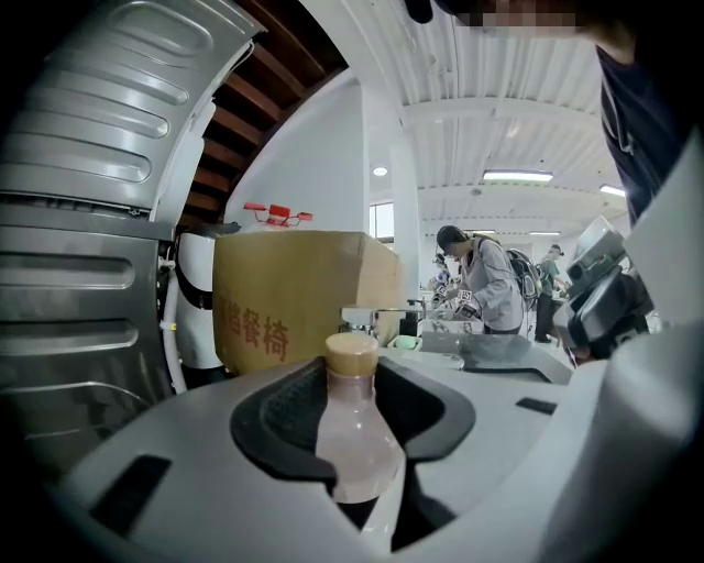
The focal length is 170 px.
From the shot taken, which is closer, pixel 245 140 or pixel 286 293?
pixel 286 293

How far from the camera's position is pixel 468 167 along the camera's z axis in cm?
205.2

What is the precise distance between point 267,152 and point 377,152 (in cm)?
152.7

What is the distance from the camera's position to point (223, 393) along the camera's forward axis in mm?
55

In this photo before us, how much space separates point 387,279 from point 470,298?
2.903 ft

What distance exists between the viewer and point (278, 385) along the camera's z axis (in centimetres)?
6.8

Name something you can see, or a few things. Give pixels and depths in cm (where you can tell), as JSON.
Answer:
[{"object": "bottle", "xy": [358, 439]}, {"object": "cap", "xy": [353, 351], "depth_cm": 8.9}]

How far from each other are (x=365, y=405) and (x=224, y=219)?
229.0 cm

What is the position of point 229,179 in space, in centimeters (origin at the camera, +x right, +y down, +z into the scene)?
(-117.2, -97.2, 123.9)

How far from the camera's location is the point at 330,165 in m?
0.960

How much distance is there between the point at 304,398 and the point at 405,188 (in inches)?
76.27

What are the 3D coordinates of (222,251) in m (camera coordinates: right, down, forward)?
(-0.389, -0.089, 0.426)

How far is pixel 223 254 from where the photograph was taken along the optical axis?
1.384 ft

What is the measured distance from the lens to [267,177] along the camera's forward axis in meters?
1.256

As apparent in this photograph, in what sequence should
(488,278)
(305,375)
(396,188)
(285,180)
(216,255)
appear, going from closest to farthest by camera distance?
1. (305,375)
2. (216,255)
3. (488,278)
4. (285,180)
5. (396,188)

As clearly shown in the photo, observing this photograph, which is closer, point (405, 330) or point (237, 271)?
point (237, 271)

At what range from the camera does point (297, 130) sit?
1.123m

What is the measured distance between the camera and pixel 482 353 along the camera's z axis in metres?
0.377
